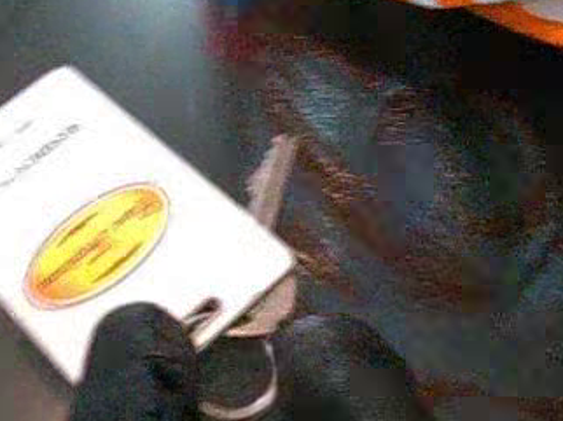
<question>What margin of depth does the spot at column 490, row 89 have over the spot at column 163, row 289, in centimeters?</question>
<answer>4.8 centimeters.</answer>
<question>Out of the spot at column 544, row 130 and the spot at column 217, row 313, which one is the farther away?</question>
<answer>The spot at column 544, row 130.</answer>
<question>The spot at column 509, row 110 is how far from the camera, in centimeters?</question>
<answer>17.7 centimeters.</answer>
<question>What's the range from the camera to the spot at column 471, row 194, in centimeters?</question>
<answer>16.4 centimeters.</answer>
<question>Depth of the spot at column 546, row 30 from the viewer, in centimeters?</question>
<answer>17.1 centimeters.</answer>
